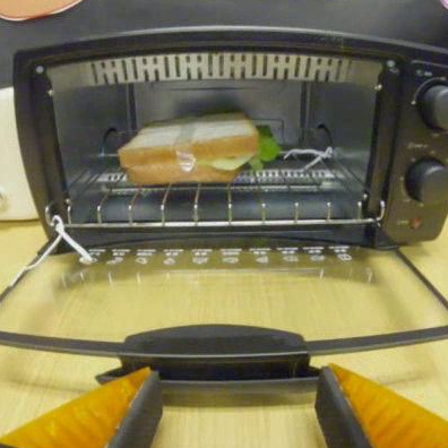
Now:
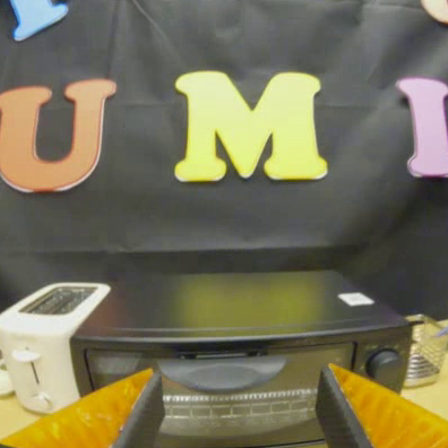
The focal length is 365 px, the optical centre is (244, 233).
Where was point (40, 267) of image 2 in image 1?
hidden
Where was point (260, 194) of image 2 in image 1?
[276, 4]
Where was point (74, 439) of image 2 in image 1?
on the gripper
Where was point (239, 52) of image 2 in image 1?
out of view
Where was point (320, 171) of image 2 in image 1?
out of view
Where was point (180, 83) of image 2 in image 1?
out of view
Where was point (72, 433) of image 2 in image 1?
on the gripper
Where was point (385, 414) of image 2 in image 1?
on the gripper
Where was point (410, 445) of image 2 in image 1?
on the gripper
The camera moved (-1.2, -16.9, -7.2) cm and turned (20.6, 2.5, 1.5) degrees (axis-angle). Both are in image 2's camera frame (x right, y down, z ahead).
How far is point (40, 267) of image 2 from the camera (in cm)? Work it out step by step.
Same point in image 1: hidden, so can't triangulate
Depth by eye ≈ 70.8 cm
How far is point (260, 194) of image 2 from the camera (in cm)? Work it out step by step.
Same point in image 1: (276, 4)
Lens distortion: too large to triangulate
Depth by eye ≈ 76.9 cm
